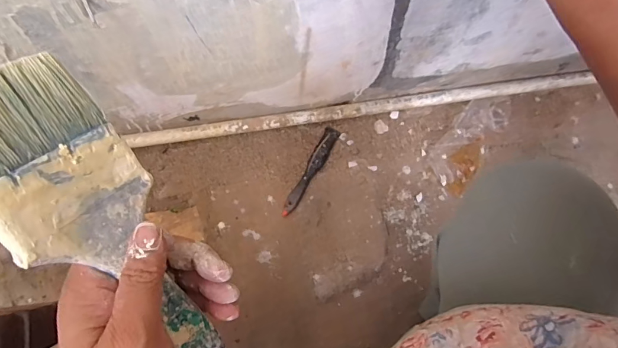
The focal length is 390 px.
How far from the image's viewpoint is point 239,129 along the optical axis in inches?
24.35

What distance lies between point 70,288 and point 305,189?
1.585 ft

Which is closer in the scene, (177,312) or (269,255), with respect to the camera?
(177,312)

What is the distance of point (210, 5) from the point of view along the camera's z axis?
0.385 meters

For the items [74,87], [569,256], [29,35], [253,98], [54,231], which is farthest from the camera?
[253,98]

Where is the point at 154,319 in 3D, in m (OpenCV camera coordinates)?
(-0.076, 0.071, 0.189)

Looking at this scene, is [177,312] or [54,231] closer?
[54,231]

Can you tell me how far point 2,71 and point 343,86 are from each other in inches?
18.05

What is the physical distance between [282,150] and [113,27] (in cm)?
34.5

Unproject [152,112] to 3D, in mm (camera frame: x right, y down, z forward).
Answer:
(-233, -92, 574)

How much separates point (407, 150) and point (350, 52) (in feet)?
0.849

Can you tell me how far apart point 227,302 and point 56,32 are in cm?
33.5

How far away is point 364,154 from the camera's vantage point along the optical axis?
2.224ft

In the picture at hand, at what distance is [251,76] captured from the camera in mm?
524

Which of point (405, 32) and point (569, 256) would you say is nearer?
point (569, 256)

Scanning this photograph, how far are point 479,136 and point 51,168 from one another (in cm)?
69.1

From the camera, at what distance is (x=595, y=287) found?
31.8 cm

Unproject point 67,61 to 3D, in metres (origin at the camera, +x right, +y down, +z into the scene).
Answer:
(-0.268, -0.125, 0.427)

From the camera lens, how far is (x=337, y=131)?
0.686m

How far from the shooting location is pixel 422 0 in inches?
16.75

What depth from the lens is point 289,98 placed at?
0.596 metres

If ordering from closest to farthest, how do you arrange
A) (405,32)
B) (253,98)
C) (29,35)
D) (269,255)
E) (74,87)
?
(74,87), (29,35), (405,32), (253,98), (269,255)

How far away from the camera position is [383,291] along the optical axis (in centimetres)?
63.7
